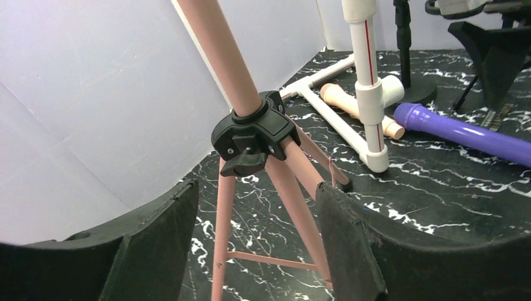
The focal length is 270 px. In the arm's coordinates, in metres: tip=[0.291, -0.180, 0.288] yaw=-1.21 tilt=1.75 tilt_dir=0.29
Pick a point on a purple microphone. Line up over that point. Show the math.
Purple microphone: pixel (415, 117)
Where the gripper would land: below the image
Error right in the image ~ 0.207 m
Error up in the image ~ 0.301 m
Image right, in the arm's axes = (cos(yaw), sin(yaw)) = (cos(-1.21), sin(-1.21)) = (0.353, -0.936)
Image up, in the arm's axes = (-sin(yaw), cos(yaw)) = (0.936, 0.353)
Move = error right * image right + error up * image up = 0.207 * (0.353, -0.936) + 0.301 * (0.936, 0.353) = (0.355, -0.087) m
Goal = tip + move = (0.291, -0.180) + (0.355, -0.087) = (0.646, -0.267) m
Length of the move = sqrt(0.355**2 + (-0.087)**2) = 0.366 m
Lined up before the move (within 0.02 m)? 0.366 >= 0.02, so no
